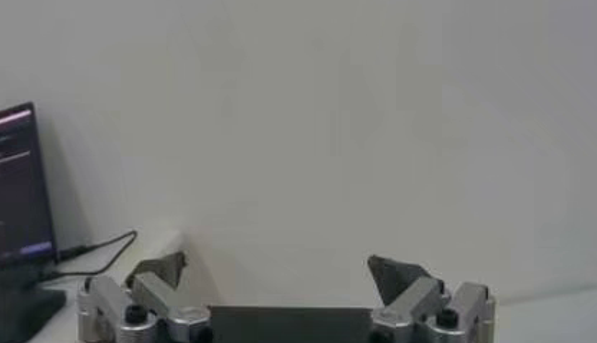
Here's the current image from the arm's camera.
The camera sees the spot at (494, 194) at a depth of 0.668 m.
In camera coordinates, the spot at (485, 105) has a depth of 0.647 m.
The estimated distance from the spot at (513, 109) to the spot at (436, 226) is 0.187 m.
